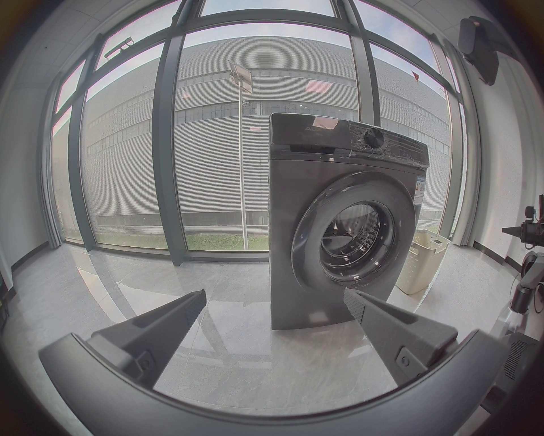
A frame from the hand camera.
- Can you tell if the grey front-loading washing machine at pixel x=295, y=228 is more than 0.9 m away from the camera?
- No.
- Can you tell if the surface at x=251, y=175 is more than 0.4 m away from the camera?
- Yes.
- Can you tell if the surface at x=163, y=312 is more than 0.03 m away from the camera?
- Yes.
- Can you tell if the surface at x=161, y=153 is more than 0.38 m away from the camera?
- Yes.
